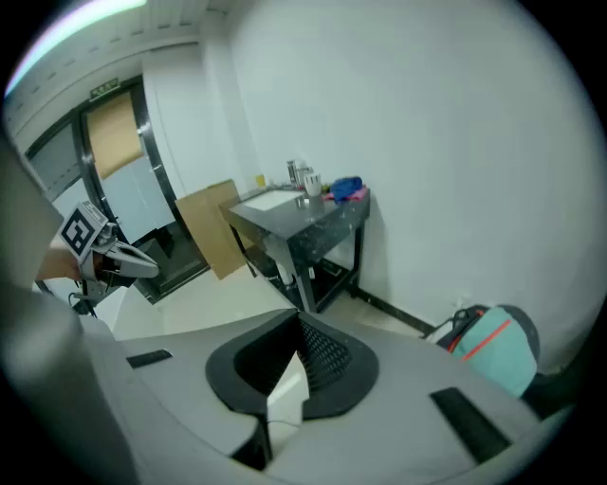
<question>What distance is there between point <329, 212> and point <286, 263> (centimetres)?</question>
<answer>Estimated: 21.8 cm.</answer>
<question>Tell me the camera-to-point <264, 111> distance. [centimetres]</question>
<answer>84.1 cm or so.</answer>
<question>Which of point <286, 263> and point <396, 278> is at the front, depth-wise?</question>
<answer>Point <286, 263> is closest.</answer>
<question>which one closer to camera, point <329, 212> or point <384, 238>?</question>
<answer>Point <329, 212> sits closer.</answer>
